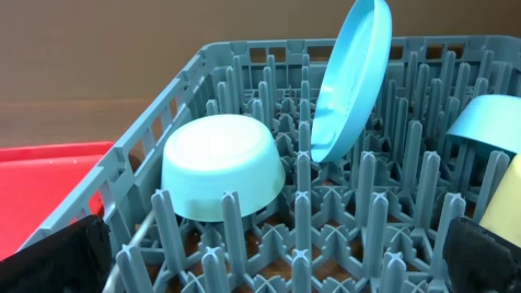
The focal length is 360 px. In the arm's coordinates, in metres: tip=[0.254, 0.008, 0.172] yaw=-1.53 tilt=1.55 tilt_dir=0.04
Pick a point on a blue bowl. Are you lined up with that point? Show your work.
Blue bowl: at (507, 122)
Where the gripper would land if lowered vertically: below the image
Error right in the image ~ 0.187 m
Error up in the image ~ 0.186 m
Image right, in the arm's axes = (cos(yaw), sin(yaw)) = (cos(-1.53), sin(-1.53)) = (0.041, -0.999)
Image up, in the arm's axes = (-sin(yaw), cos(yaw)) = (0.999, 0.041)
Move = error right * image right + error up * image up = 0.187 * (0.041, -0.999) + 0.186 * (0.999, 0.041) = (0.193, -0.179) m
New position = tip + move = (0.254, 0.008) + (0.193, -0.179) = (0.447, -0.171) m
Length of the move = sqrt(0.193**2 + (-0.179)**2) = 0.263 m
Lined up (within 0.02 m)? 0.263 >= 0.02, so no
